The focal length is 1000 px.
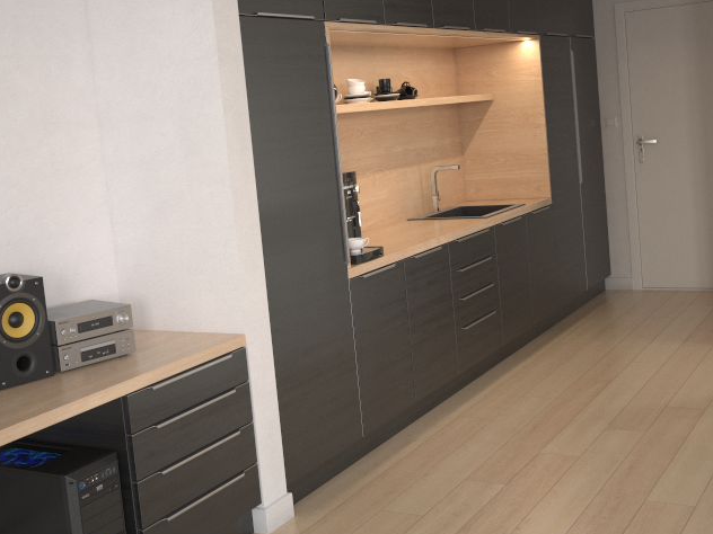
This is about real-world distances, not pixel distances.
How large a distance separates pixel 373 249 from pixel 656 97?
3600 mm

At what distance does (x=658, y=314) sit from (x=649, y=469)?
9.22 ft

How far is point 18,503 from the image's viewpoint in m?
3.09

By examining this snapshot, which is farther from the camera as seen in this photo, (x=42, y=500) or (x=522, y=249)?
(x=522, y=249)

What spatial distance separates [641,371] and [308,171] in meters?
2.40

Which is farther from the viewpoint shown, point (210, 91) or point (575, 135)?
point (575, 135)

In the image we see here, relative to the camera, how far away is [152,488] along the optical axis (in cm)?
322

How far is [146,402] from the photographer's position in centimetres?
319

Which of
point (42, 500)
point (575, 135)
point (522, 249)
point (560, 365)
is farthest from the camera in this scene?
point (575, 135)

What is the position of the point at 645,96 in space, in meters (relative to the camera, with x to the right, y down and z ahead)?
(2.11, -1.25, 7.24)

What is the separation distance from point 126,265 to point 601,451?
2.11 meters

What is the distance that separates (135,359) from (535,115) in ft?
12.5

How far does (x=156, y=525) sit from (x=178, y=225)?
3.55ft

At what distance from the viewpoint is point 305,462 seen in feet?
13.0

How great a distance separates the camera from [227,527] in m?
3.62

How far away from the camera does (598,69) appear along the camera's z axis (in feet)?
24.2

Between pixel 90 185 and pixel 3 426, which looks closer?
pixel 3 426

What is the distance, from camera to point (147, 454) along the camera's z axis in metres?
3.19

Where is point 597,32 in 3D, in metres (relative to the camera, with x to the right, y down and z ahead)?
(1.79, -1.74, 7.34)

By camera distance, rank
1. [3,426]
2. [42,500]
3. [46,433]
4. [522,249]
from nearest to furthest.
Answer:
[3,426] → [42,500] → [46,433] → [522,249]

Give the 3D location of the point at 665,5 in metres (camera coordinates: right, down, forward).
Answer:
(2.20, -1.87, 7.05)

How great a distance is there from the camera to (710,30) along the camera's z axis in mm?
6944

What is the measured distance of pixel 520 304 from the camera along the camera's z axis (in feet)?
19.6
